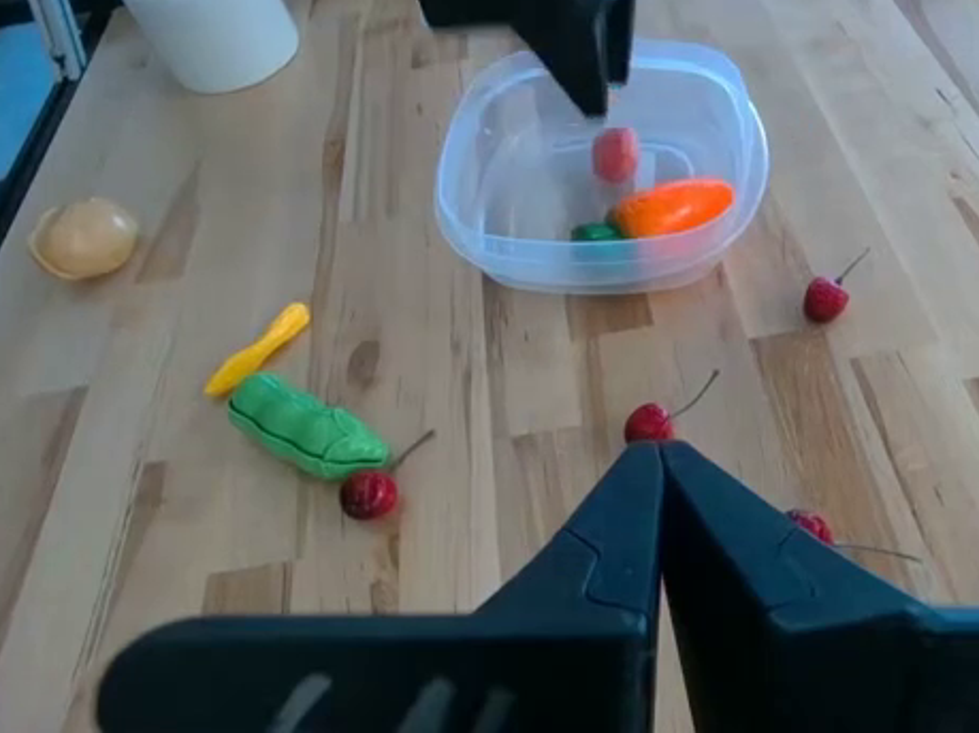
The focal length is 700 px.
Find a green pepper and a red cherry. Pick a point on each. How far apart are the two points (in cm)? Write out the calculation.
Green pepper: pixel (303, 431), depth ~ 31.6 cm
Red cherry: pixel (370, 486), depth ~ 31.3 cm
Difference in the image plane ~ 4.0 cm
Depth difference = 31.6 - 31.3 = 0.3 cm
Straight-line distance = sqrt(difference in the image plane**2 + depth difference**2) = sqrt(4.0**2 + 0.3**2) = 4.0 cm
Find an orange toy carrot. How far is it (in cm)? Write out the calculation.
Pixel: (668, 209)
Edges: (611, 223), (731, 193)
Span in the image = sqrt((731 - 611)**2 + (223 - 193)**2) = 124 px
Real span ~ 6.6 cm
Distance = focal length * real span / span in the image = 700 * 6.6 / 124 = 37.3 cm
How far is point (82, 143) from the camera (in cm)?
52.7
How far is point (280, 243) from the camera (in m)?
0.435
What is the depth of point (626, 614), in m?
0.058
